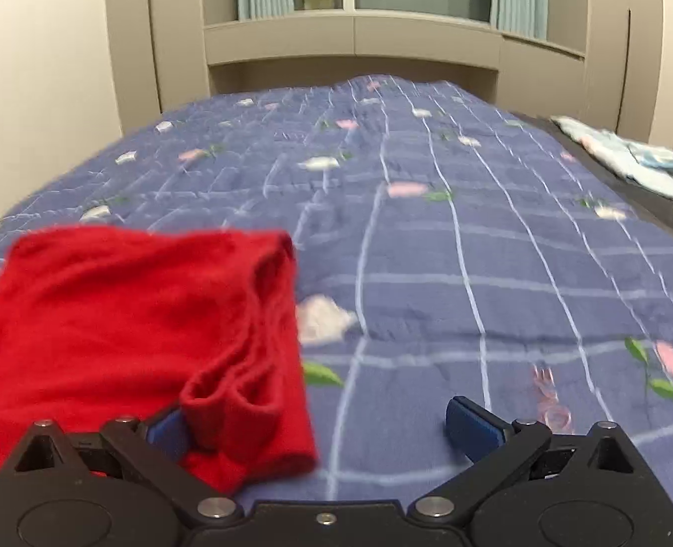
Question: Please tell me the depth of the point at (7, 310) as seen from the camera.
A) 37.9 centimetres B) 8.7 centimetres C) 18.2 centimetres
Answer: C)

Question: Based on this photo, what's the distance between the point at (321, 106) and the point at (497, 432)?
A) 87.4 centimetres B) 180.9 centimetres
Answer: A)

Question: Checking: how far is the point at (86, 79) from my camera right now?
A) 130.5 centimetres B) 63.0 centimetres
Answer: A)

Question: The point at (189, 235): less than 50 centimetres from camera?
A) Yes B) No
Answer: A)

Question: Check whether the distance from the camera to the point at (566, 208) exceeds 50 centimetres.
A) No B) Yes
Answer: A)

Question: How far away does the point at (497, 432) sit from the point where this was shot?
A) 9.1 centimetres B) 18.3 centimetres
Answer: A)

